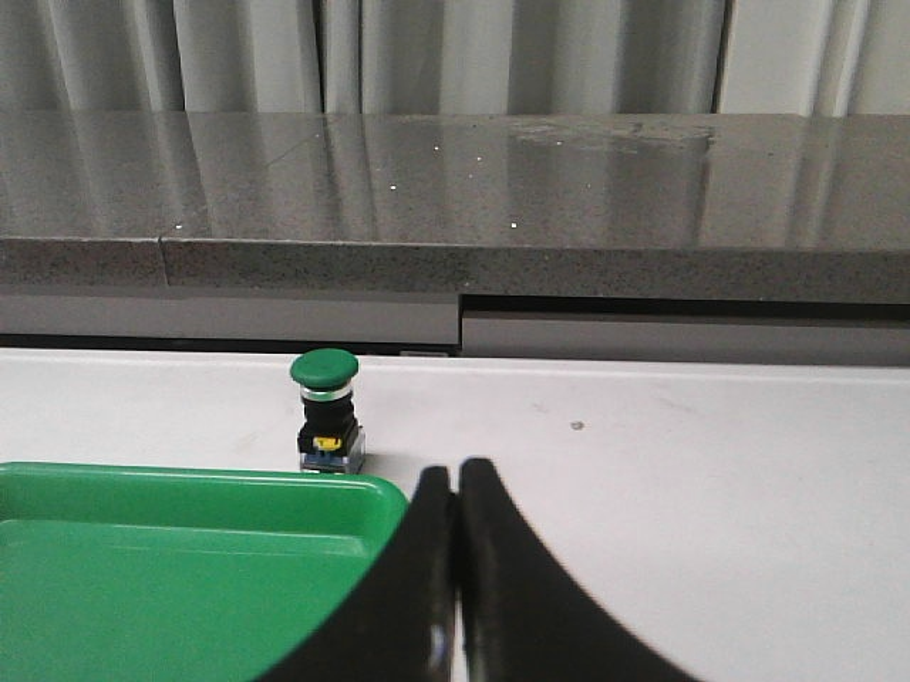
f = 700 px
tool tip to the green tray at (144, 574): 30.0cm
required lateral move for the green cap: left
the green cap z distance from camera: 38.9cm
